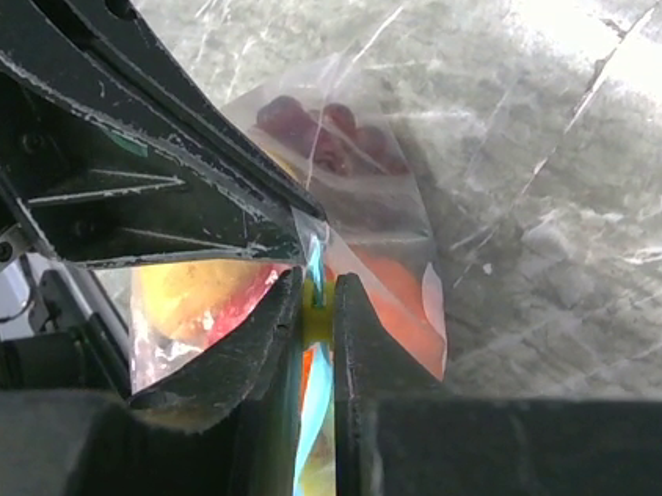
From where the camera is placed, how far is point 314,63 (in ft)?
1.239

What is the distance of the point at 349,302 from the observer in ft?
0.407

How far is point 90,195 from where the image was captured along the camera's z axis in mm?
164

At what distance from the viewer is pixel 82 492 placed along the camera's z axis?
0.041 metres

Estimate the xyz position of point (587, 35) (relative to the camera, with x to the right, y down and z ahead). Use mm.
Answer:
(117, -97, 273)

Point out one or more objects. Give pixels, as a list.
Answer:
- teal strip (319,410)

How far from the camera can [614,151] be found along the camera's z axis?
0.880 ft

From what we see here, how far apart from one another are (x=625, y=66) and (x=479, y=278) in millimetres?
120

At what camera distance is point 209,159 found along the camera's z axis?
0.149 m

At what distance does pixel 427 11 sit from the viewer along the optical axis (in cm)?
32.8

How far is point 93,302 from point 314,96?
321mm

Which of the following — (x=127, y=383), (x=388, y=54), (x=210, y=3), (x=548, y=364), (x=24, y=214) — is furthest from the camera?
(x=127, y=383)

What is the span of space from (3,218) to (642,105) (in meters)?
0.249

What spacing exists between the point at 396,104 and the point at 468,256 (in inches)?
3.75

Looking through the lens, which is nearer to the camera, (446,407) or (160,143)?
(446,407)

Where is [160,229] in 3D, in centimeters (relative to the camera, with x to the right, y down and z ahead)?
(-4.8, -0.5, 17.4)

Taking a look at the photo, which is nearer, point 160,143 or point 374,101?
point 160,143

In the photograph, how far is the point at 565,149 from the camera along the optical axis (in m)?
0.283
